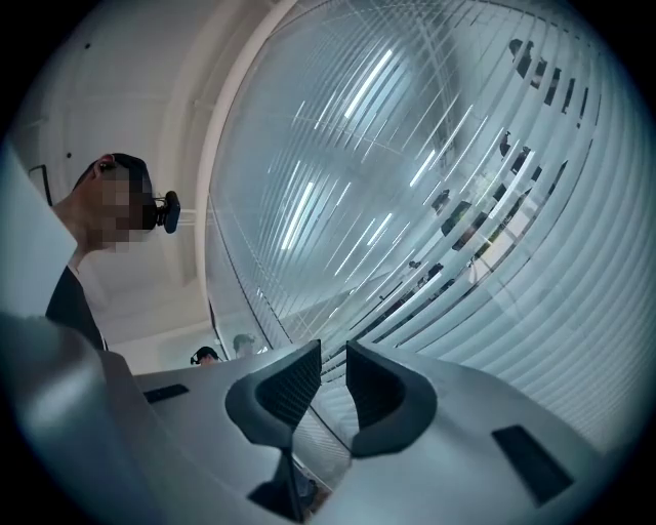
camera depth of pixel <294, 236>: 293 millimetres
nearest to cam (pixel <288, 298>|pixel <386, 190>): pixel <386, 190>
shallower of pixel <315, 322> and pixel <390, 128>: pixel <390, 128>
